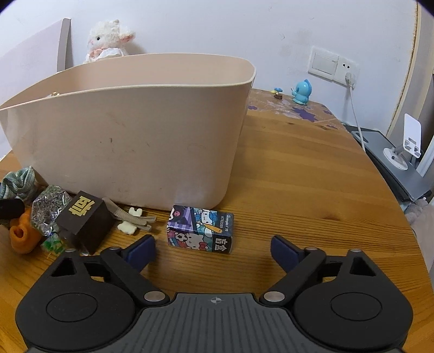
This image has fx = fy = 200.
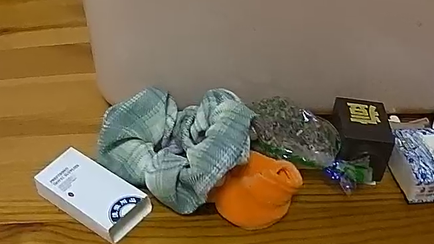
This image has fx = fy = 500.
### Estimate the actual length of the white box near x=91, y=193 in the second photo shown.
roughly 61 mm

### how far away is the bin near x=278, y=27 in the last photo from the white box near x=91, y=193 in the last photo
roughly 137 mm

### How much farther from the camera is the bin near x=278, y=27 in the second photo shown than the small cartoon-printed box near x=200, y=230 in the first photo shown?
109 mm

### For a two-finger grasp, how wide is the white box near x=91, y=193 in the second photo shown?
roughly 33 mm

